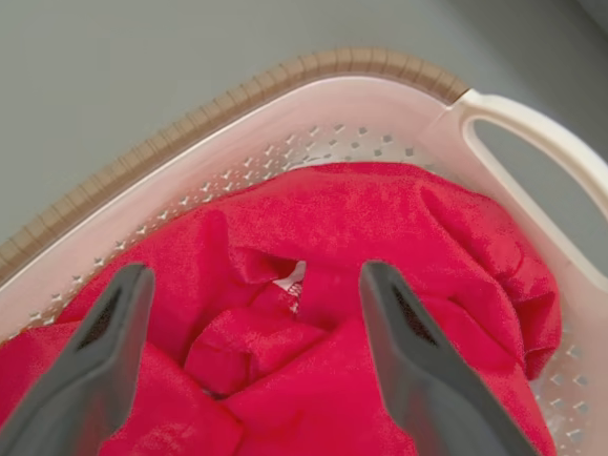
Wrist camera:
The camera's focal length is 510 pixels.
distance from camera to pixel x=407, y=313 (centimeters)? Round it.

9 cm

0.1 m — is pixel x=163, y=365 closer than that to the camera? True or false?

False

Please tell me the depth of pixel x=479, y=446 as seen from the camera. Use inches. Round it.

3 in

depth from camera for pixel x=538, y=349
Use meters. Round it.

0.24 m

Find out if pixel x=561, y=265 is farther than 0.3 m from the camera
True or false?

False

